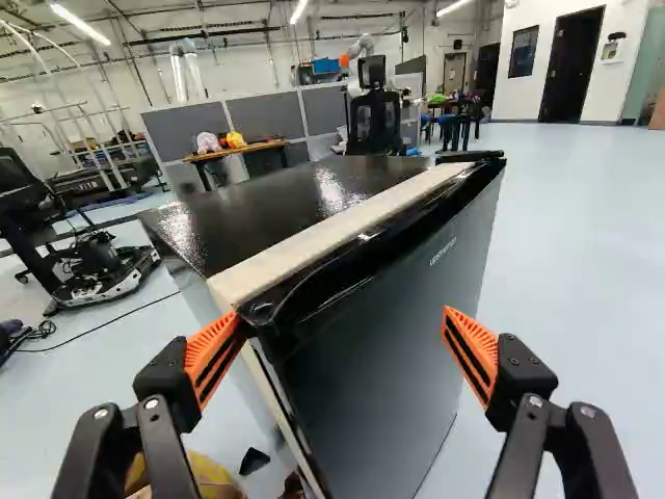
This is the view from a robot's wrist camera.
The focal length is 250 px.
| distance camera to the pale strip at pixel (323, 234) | 22.1 centimeters |
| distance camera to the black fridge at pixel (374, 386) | 26.7 centimeters |
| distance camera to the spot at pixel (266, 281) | 17.1 centimeters |
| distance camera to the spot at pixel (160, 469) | 8.0 centimeters |
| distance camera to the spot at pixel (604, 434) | 8.9 centimeters |
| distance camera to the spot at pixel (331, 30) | 672.0 centimeters |
